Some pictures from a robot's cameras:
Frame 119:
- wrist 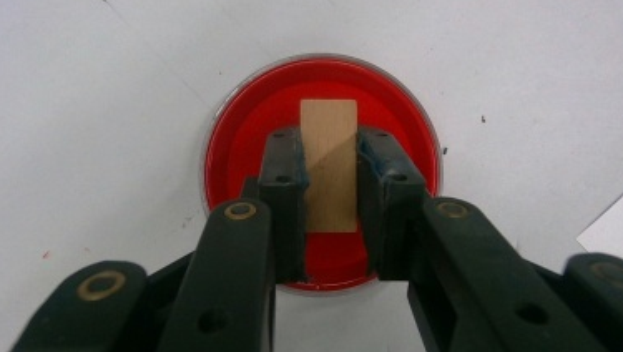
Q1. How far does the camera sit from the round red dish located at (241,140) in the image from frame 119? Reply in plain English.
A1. It's 11.9 cm away.

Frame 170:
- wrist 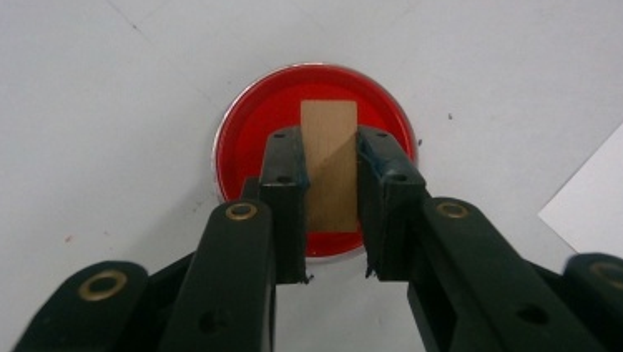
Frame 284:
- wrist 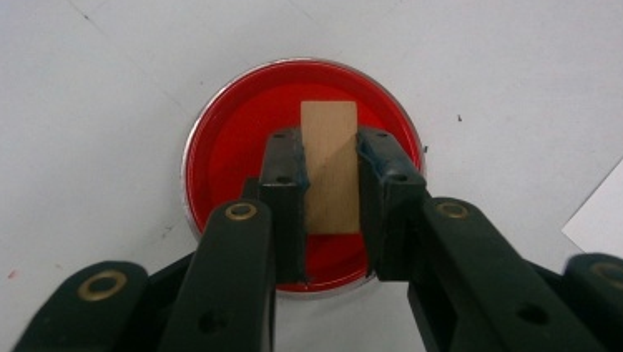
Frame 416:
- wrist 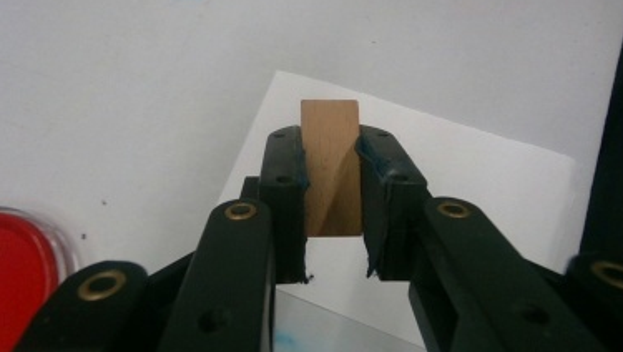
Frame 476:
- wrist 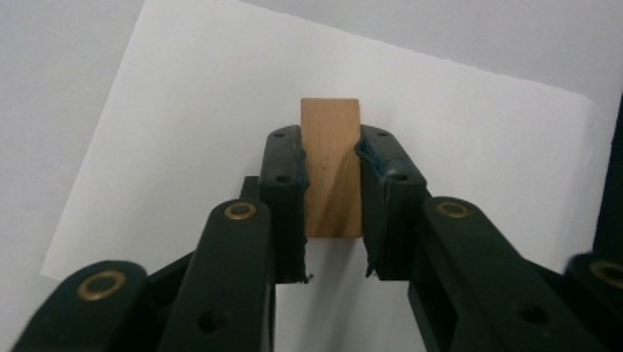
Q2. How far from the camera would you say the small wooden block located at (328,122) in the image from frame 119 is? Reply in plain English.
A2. About 10.2 cm.

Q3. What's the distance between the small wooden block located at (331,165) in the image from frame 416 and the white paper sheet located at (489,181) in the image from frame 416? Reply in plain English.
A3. I'd say 9.9 cm.

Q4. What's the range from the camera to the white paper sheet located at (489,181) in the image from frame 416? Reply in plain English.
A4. Close to 16.6 cm.

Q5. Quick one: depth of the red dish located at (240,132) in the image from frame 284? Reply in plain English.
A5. Close to 11.9 cm.

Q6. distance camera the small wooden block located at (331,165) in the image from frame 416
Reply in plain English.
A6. The small wooden block located at (331,165) in the image from frame 416 sits about 10.3 cm away.

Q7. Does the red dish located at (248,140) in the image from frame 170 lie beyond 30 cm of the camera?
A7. No

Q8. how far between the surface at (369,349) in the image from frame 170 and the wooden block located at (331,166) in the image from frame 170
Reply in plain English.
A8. 7.9 cm

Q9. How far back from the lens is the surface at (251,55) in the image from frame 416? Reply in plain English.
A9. The camera is 19.1 cm from the surface at (251,55) in the image from frame 416.

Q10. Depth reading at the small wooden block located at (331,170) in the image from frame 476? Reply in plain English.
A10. Its depth is about 9.9 cm.

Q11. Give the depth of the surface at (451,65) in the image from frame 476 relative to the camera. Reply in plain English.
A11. 11.8 cm from the camera.

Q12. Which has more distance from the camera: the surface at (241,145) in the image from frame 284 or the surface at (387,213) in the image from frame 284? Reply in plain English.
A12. Looks like the surface at (241,145) in the image from frame 284.

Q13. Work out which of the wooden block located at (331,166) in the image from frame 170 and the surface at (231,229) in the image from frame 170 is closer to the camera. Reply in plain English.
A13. The surface at (231,229) in the image from frame 170 sits closer.

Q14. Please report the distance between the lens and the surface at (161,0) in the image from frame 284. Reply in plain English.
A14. Roughly 13.9 cm from the viewpoint.

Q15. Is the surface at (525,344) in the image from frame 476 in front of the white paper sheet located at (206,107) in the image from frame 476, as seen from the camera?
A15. Yes

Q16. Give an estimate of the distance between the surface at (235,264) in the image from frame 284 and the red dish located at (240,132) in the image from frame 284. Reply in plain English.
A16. Just about 6.6 cm.

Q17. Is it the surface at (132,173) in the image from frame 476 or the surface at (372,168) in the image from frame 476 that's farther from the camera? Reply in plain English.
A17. The surface at (132,173) in the image from frame 476 is the more distant one.

